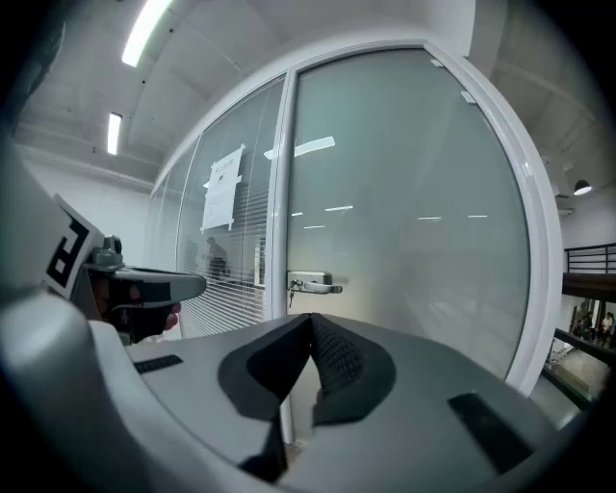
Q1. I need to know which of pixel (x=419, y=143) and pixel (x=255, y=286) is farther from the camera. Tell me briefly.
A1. Pixel (x=255, y=286).

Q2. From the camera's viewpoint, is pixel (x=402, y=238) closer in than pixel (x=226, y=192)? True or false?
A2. True

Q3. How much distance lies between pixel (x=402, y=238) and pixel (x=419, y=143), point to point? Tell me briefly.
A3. Roughly 366 mm.

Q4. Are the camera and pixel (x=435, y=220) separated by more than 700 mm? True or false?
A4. False

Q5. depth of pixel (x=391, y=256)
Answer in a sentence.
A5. The camera is 411 mm from pixel (x=391, y=256).

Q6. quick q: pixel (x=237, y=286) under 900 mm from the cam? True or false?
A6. True

